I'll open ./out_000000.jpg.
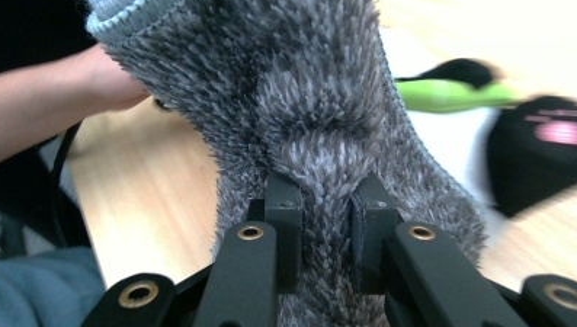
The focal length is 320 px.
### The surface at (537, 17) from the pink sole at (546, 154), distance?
My estimate is 28.6 cm.

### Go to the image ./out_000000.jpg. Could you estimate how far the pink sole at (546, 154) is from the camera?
Maybe 13.6 cm.

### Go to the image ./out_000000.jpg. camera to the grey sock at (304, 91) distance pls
That's 8.4 cm.

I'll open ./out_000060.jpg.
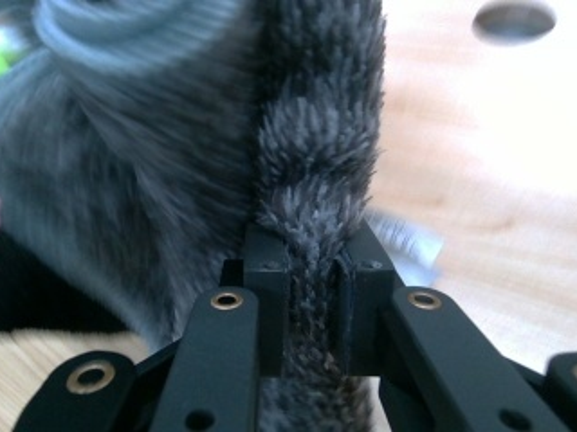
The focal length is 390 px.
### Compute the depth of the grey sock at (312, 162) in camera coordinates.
Its depth is about 8.4 cm.

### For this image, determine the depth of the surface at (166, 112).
It's roughly 8.1 cm from the lens.

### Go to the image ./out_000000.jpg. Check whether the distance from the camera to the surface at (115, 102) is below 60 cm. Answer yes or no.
Yes

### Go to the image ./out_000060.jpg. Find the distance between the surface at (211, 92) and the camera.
About 8.0 cm.

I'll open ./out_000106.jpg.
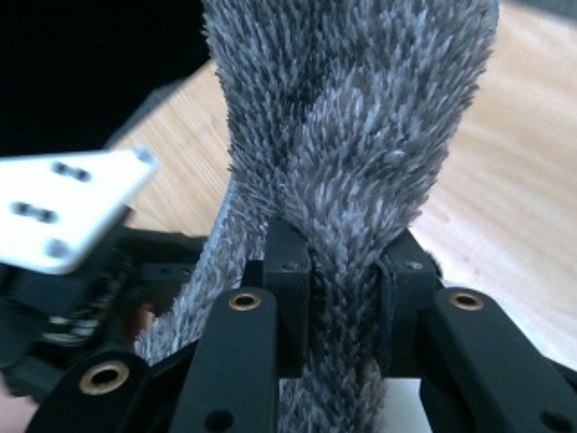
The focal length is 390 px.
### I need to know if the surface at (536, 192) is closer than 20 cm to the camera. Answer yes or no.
No

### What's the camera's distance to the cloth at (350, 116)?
Around 8.3 cm.

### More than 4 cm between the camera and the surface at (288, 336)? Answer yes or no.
Yes

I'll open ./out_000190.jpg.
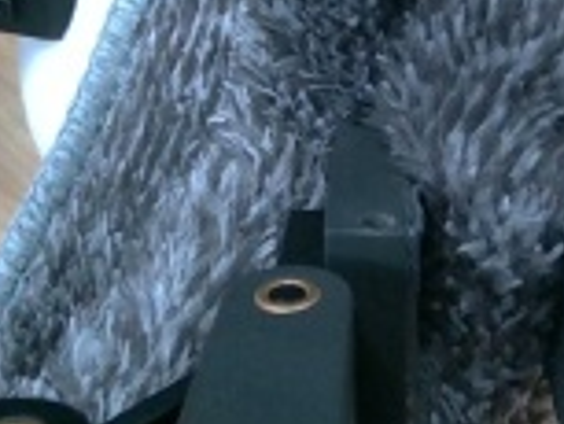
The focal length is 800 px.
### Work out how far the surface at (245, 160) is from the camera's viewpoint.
12.3 cm or so.

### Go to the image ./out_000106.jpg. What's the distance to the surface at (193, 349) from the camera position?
The surface at (193, 349) sits about 7.1 cm away.

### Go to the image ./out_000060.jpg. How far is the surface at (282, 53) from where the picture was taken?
It's 7.8 cm away.

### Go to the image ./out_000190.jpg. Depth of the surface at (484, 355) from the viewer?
That's 8.6 cm.

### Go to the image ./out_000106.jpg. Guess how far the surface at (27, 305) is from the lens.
That's 14.9 cm.

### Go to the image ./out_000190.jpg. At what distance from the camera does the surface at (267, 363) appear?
Its depth is about 6.4 cm.

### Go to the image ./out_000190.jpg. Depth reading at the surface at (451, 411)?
Close to 9.2 cm.

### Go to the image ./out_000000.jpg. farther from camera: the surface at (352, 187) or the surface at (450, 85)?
The surface at (450, 85), it's more distant.

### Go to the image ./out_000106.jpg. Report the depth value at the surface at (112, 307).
That's 16.7 cm.

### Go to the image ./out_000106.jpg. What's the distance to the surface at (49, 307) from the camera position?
I'd estimate 14.7 cm.

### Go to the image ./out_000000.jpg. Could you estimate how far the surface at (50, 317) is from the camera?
Depth: 26.3 cm.

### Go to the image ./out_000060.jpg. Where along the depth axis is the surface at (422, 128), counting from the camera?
23.6 cm.

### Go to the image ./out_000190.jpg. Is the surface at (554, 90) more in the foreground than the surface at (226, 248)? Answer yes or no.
Yes

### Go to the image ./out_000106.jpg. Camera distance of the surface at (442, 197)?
About 27.1 cm from the camera.

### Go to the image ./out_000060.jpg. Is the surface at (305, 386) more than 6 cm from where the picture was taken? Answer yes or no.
Yes

